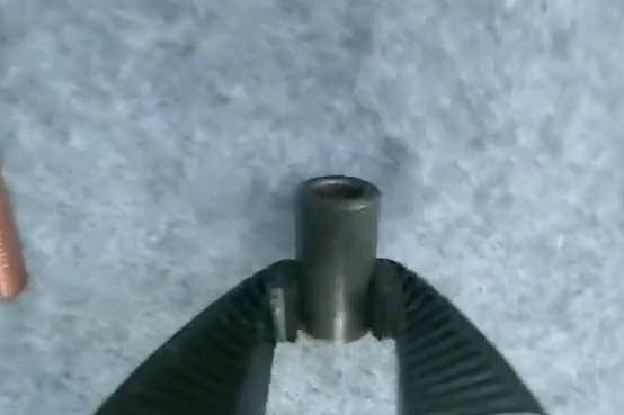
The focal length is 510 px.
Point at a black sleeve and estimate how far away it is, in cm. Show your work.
Location: (336, 225)
Endpoints: (330, 339), (339, 175)
Size in pixels = √((339 − 330)² + (339 − 175)²) = 164 px
Physical size ≈ 3.6 cm
Distance from the camera = focal length × physical size ÷ size in pixels = 510 × 3.6 ÷ 164 = 11.2 cm
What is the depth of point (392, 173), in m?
0.121
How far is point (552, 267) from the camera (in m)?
0.132
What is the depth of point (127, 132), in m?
0.114
